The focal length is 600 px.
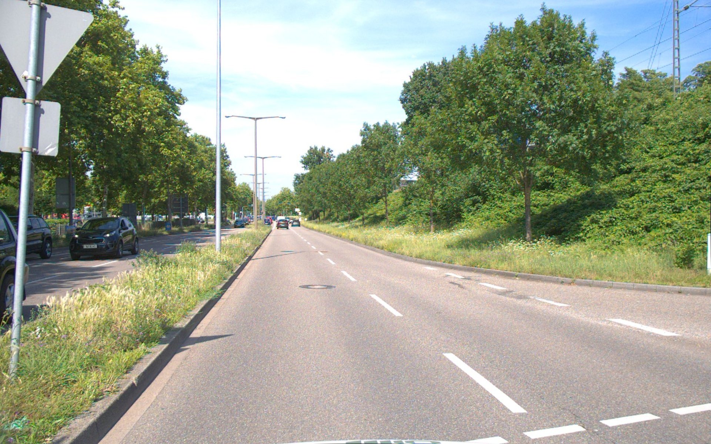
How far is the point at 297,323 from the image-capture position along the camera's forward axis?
8394 mm

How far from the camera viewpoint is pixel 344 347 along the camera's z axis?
22.3 ft

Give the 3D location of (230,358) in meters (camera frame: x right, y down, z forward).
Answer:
(-1.38, 1.41, 6.31)

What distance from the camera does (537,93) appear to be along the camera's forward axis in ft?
64.5

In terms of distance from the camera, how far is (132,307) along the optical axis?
7285 mm

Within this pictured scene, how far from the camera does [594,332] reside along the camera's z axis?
316 inches

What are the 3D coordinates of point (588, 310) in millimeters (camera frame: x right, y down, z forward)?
(3798, 1473, 9978)

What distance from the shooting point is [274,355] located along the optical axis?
6548mm

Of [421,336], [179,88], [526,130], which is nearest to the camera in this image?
[421,336]

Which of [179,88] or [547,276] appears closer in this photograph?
[547,276]

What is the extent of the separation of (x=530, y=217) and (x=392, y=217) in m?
35.6

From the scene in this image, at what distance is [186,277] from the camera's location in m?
10.7

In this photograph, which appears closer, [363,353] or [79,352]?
[79,352]

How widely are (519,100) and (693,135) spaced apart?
988 centimetres

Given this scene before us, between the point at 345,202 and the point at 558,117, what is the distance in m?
58.4

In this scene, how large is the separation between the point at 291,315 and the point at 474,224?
2758 centimetres

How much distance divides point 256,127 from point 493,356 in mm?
48582

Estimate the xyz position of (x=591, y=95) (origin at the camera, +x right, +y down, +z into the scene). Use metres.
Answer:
(7.53, -3.82, 19.53)

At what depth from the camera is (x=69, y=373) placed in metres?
4.49

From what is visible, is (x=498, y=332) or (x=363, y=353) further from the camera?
(x=498, y=332)

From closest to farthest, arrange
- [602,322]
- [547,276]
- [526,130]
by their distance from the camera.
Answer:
[602,322] < [547,276] < [526,130]

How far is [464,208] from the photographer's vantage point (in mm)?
39785

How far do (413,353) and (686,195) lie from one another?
1770 cm
